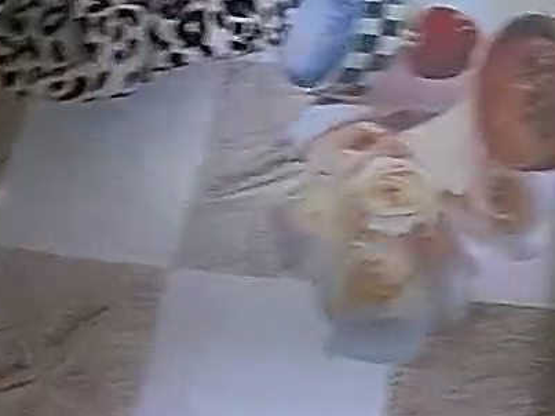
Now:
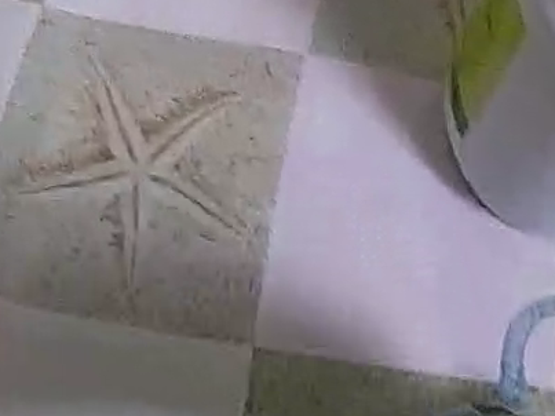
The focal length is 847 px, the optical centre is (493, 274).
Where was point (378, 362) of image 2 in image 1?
out of view
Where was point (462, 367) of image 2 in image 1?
out of view
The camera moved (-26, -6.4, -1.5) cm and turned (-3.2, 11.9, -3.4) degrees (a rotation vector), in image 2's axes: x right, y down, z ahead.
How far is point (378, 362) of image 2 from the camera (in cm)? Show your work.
Match in image 1: out of view, so can't triangulate
Estimated depth ≈ 16.6 cm
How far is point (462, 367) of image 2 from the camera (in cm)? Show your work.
Match in image 1: out of view, so can't triangulate
Estimated depth ≈ 17.1 cm
